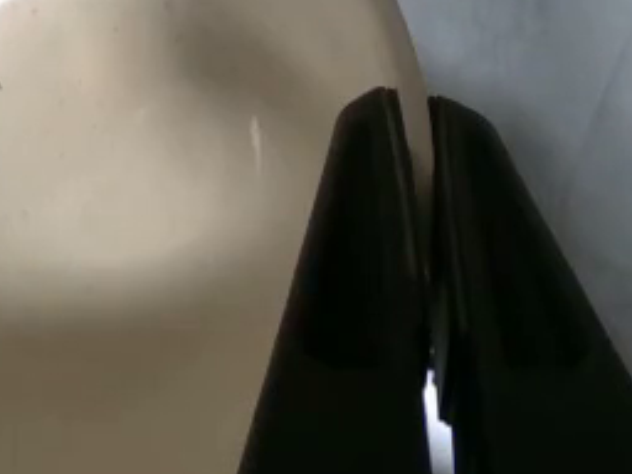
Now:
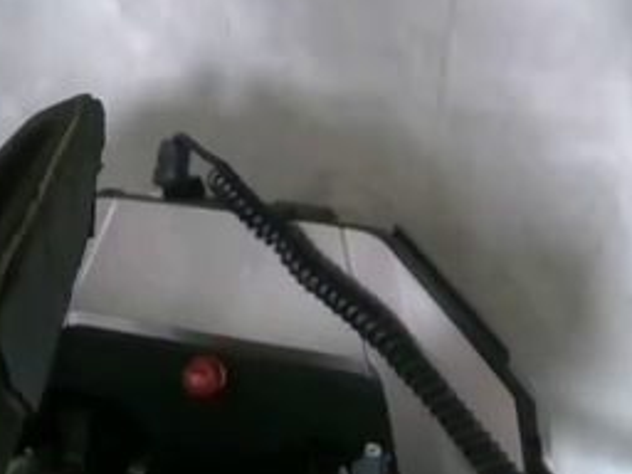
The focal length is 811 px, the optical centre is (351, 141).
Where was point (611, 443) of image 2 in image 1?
out of view
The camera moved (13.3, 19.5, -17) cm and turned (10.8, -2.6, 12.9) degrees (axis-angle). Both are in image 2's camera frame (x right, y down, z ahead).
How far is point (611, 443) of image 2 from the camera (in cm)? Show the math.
Match in image 1: out of view, so can't triangulate
Depth ≈ 73.6 cm
